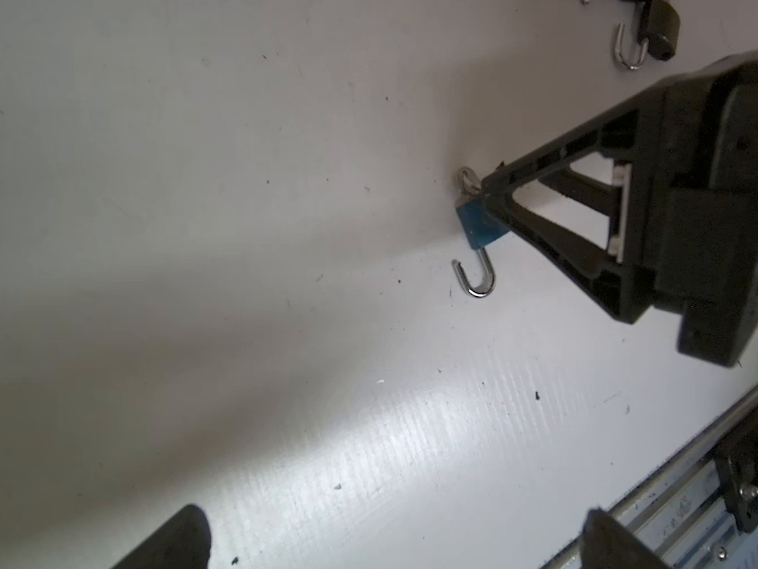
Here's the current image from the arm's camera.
How far must I translate sideways so my jaws align with the larger black padlock at (659, 19)?
A) 196 millimeters left
B) 196 millimeters right
B
in gripper frame, up/down to the larger black padlock at (659, 19)?
A) 148 millimeters up
B) 148 millimeters down
A
How far must the jaws travel forward to reach the level of the larger black padlock at (659, 19)?
A) 270 millimeters
B) 534 millimeters
A
